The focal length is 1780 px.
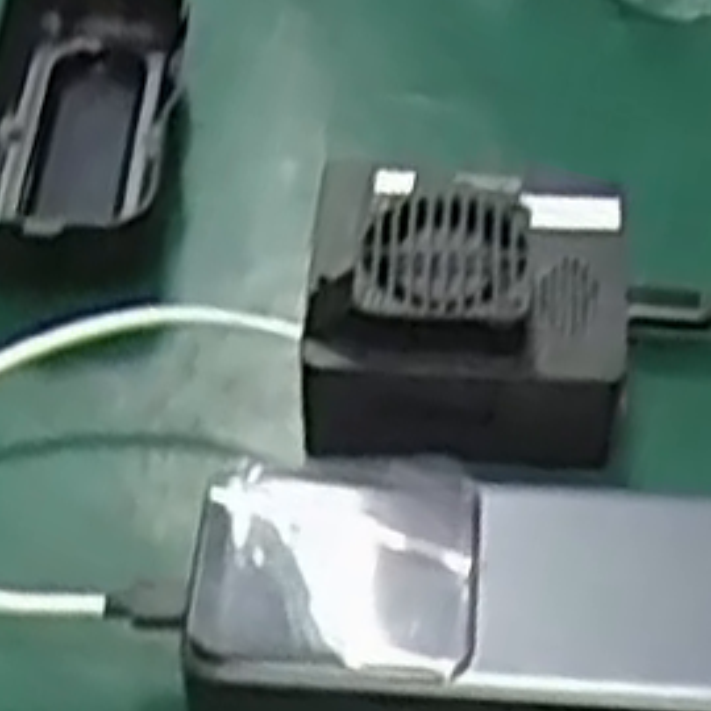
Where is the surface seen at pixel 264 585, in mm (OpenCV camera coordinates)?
(-18, 45, 346)

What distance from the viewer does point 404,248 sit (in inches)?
16.32

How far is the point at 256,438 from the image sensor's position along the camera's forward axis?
439 millimetres

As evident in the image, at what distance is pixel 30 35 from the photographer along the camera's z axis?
0.52 meters

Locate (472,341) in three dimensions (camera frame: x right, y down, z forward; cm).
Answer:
(2.7, -0.3, 40.8)

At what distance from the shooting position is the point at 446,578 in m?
0.36

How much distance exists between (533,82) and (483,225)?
193 mm

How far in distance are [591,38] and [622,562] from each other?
0.855 feet

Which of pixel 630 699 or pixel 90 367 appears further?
pixel 90 367

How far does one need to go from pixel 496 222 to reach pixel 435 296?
0.086 feet

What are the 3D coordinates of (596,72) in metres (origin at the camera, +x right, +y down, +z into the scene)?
(0.078, -0.090, 0.586)

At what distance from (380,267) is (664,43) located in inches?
7.69

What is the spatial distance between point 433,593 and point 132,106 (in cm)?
20.7

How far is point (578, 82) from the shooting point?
0.59m

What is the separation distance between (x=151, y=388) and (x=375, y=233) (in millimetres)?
67

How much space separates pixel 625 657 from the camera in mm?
337

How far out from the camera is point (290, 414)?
435mm

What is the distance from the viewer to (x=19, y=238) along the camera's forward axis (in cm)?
45.6

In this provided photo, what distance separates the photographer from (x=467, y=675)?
0.34 m
